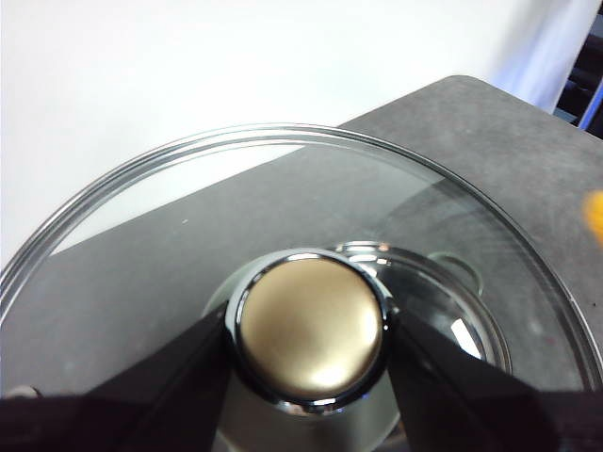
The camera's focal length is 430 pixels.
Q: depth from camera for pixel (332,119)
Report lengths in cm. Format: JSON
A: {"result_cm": 86.1}
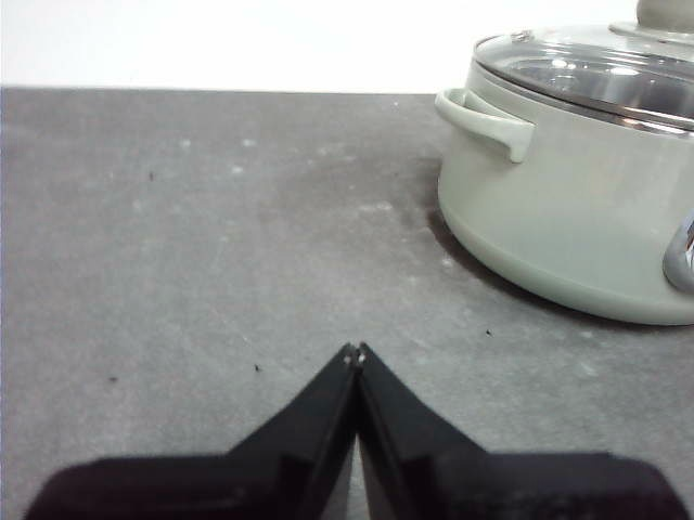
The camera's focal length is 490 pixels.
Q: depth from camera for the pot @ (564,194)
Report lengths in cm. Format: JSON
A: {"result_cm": 28.5}
